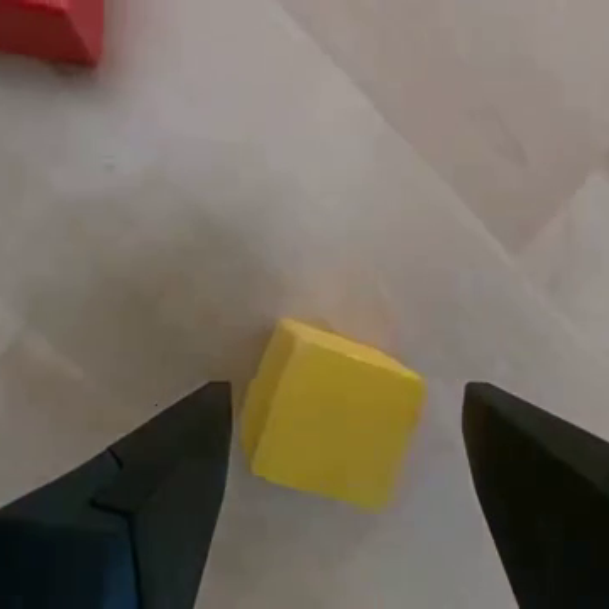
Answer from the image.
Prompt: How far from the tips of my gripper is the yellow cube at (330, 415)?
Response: The gap is 0.004 metres.

